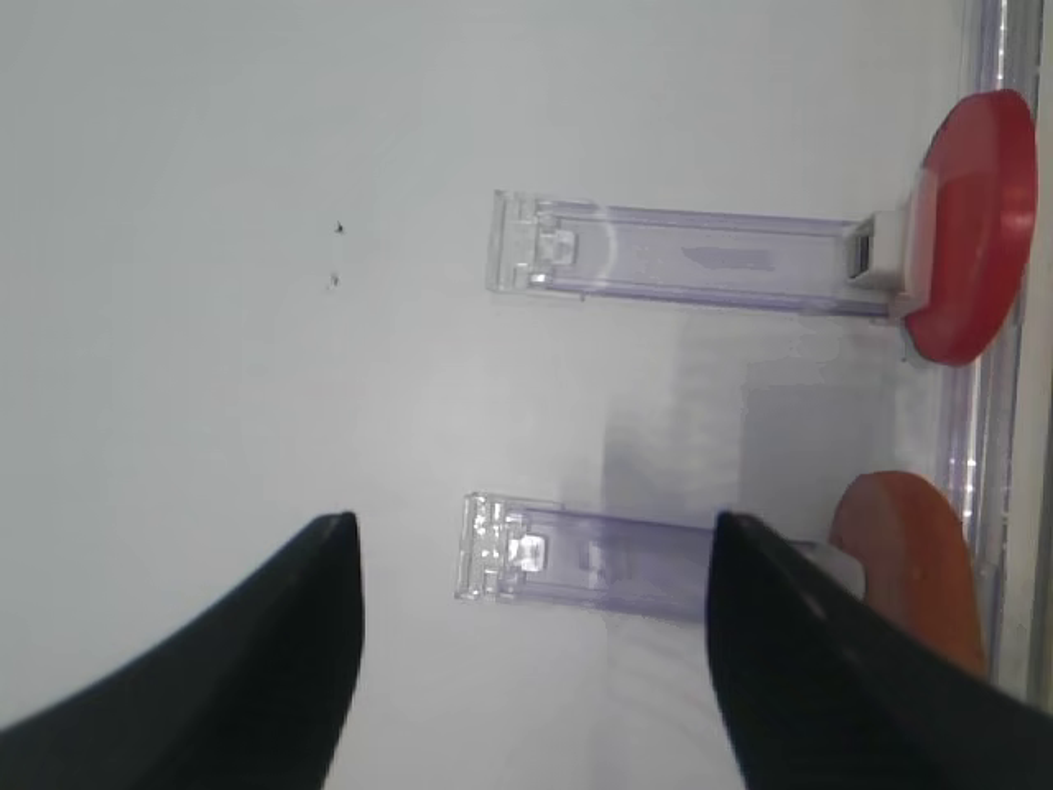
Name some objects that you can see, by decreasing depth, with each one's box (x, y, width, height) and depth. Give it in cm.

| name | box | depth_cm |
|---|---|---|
| clear plastic slider track | [489, 191, 401, 127] | 30.7 |
| clear plastic slider track | [456, 494, 409, 128] | 30.0 |
| red round knob | [905, 91, 132, 274] | 22.4 |

